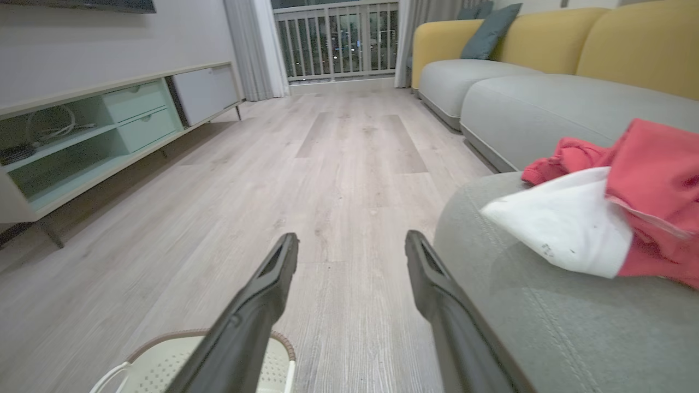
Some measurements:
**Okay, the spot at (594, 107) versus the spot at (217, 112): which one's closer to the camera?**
spot at (594, 107)

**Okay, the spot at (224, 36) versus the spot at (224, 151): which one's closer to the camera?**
spot at (224, 151)

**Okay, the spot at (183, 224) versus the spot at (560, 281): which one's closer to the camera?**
spot at (560, 281)

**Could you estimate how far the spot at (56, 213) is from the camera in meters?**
1.35

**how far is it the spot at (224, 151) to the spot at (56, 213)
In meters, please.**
0.96

